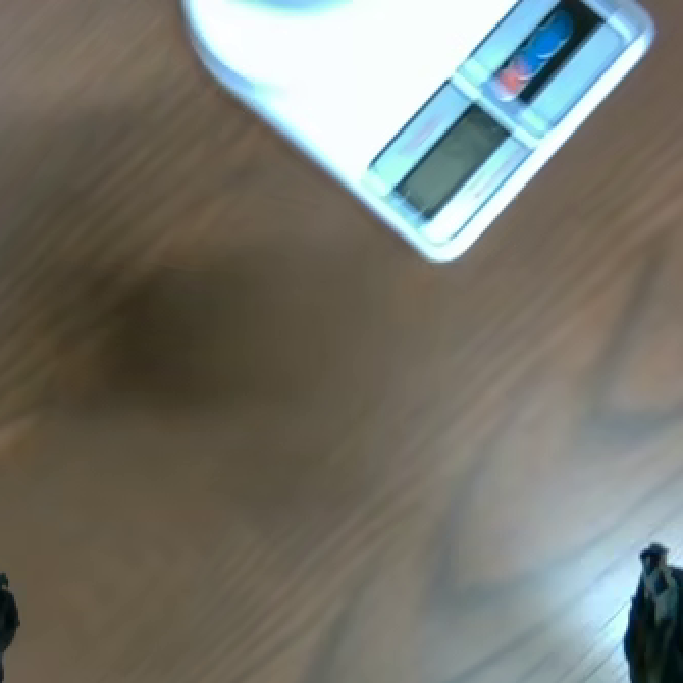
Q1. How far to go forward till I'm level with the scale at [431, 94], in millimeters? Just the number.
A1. 282

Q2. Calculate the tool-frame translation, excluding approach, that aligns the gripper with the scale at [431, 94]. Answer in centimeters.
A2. right 5.2 and up 5.0

